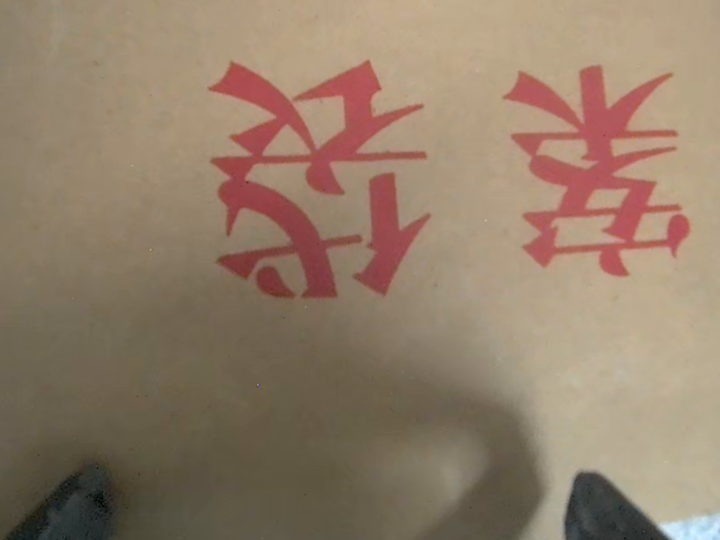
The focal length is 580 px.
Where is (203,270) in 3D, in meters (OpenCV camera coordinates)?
(-0.027, -0.001, 0.099)

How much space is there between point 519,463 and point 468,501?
0.037ft

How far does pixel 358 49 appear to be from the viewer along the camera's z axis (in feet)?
0.34

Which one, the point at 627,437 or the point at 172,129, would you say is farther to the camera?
the point at 627,437

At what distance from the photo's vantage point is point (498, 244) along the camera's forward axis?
110 mm

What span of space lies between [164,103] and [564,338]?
84mm

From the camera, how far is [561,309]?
11.3cm

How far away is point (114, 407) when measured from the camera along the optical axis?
3.82 inches

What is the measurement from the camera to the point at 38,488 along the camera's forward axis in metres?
0.10

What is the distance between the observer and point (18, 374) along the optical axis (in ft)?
0.31

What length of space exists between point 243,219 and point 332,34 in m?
0.04

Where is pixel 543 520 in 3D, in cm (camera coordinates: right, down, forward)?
(3.3, 4.2, 11.4)

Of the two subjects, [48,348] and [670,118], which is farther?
[670,118]

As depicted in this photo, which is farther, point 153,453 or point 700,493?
point 700,493

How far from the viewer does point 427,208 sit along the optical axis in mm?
106

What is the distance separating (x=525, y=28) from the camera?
0.11 metres

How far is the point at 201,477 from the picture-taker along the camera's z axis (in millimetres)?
101

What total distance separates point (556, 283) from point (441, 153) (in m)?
0.03

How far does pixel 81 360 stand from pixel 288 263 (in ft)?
0.12

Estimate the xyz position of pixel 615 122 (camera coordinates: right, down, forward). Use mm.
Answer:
(51, -28, 115)

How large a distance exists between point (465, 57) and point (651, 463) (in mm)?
82
